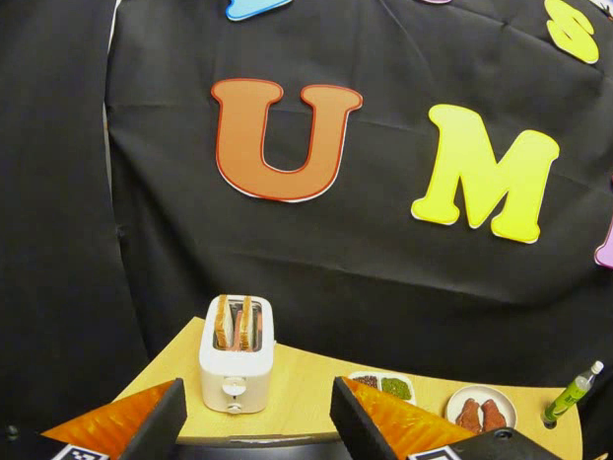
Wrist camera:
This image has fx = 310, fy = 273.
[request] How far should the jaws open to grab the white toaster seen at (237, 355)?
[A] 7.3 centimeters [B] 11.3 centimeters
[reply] [B] 11.3 centimeters
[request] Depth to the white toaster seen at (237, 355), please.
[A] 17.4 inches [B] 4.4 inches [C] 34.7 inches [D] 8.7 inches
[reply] [A] 17.4 inches
